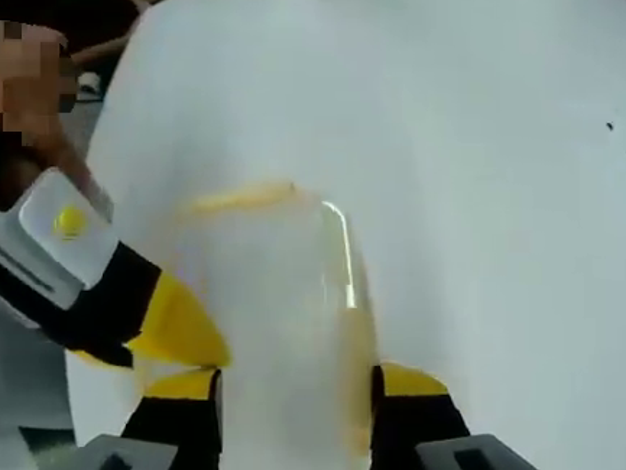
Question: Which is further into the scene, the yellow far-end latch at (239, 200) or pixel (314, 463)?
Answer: yellow far-end latch at (239, 200)

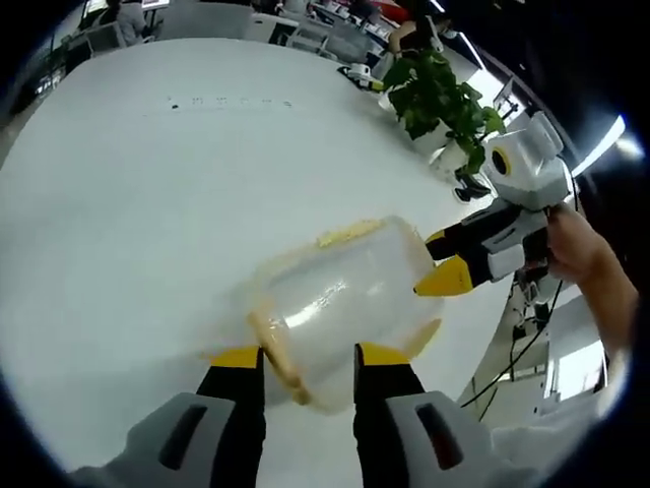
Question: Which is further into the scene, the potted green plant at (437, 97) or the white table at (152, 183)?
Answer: potted green plant

